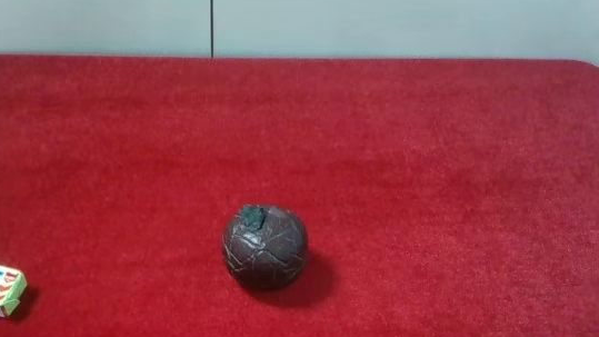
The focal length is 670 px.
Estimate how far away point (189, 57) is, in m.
0.676
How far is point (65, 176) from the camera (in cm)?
54.0
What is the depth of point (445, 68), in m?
0.661
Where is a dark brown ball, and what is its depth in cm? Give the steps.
Position in the image: (263, 237)
Endpoints: (223, 247), (307, 247)
Size in pixels = 307 - 223 = 84 px
True size ≈ 5.5 cm
Distance from the camera = focal length * true size / size in pixels = 670 * 5.5 / 84 = 43.9 cm
